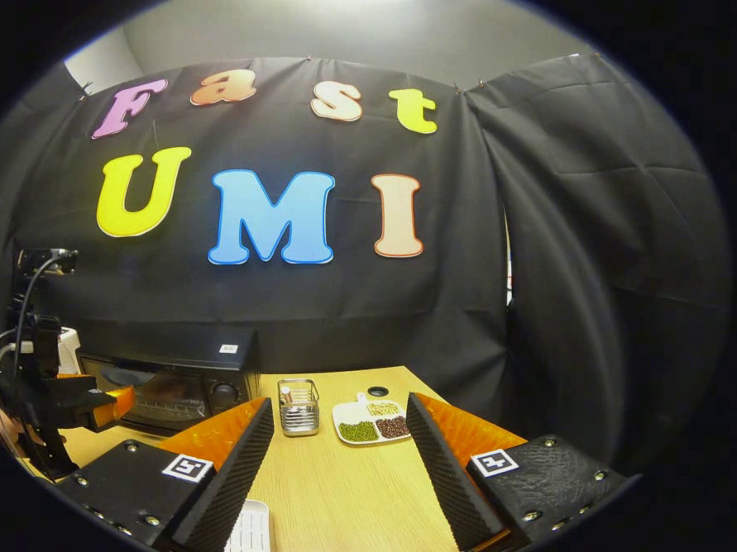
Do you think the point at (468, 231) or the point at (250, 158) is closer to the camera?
The point at (250, 158) sits closer.

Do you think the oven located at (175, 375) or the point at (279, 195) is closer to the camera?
The oven located at (175, 375) sits closer.

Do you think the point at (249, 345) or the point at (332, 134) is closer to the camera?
The point at (249, 345) sits closer.

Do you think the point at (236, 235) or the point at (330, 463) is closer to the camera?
The point at (330, 463) sits closer.

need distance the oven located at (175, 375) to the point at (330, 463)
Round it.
Around 29 cm, point to point.

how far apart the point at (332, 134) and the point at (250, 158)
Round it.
It comes to 28 cm.

